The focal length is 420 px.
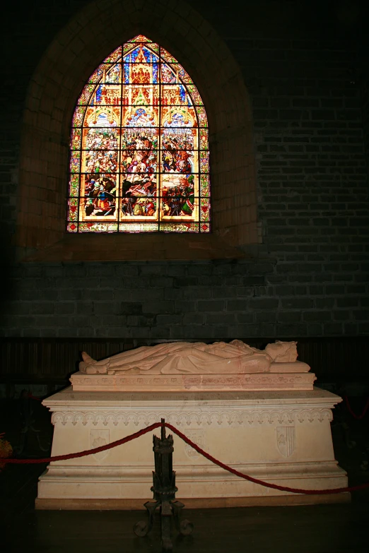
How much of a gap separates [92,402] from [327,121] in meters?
5.77

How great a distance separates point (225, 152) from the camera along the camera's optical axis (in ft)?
22.9

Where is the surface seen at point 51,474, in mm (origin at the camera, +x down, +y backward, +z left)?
(1339, -2852, 893)

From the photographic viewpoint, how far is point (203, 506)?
2.79 meters

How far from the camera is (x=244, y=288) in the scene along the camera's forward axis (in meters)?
6.33

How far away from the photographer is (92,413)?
9.68 ft

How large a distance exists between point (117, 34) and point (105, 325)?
4.96 metres

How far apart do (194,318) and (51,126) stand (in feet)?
12.8

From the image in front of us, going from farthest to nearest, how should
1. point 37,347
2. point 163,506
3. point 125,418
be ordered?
1. point 37,347
2. point 125,418
3. point 163,506

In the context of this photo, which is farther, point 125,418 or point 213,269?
point 213,269

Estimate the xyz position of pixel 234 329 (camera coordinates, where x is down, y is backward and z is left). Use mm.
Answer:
(789, -6293, -741)

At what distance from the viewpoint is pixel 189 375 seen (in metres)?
3.13

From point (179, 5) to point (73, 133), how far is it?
268 cm

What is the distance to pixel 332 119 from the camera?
6660 mm

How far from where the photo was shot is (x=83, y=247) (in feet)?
22.0

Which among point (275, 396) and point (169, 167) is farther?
point (169, 167)

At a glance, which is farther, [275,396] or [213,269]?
[213,269]

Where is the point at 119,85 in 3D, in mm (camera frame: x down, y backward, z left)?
(-3304, -7324, 1120)

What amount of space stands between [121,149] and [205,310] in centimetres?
310

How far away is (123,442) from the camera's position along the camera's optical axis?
2604 mm

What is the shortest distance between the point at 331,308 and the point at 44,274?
433 cm

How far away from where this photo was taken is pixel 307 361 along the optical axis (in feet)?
20.3

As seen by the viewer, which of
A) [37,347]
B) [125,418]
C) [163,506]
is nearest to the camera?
[163,506]
